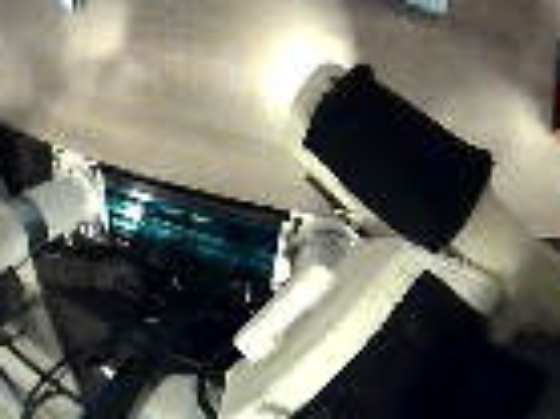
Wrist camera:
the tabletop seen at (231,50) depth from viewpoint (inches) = 10.5
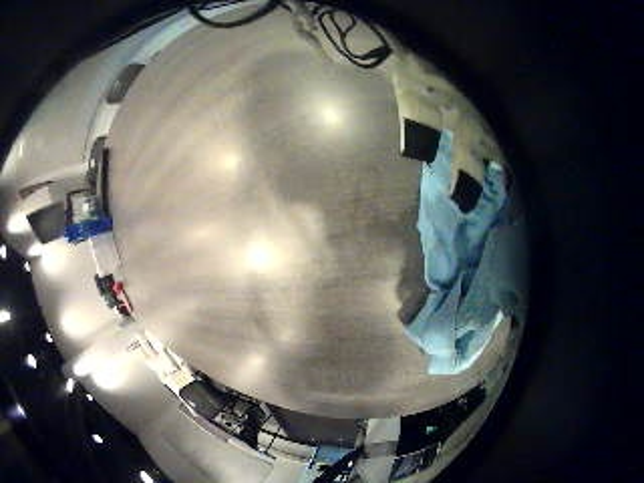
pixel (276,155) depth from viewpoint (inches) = 4.6
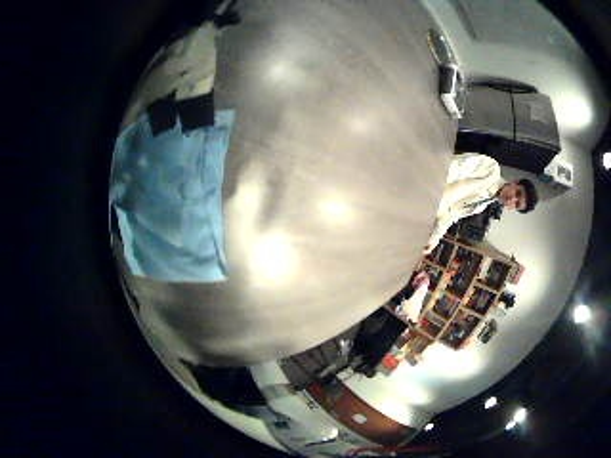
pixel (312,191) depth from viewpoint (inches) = 6.5
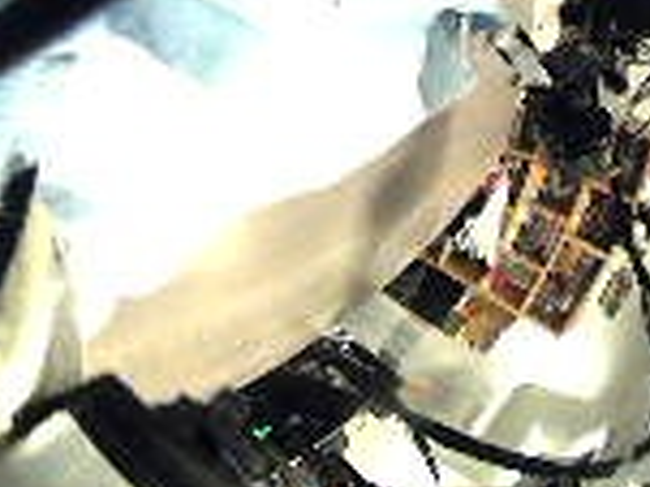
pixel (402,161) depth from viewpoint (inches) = 13.4
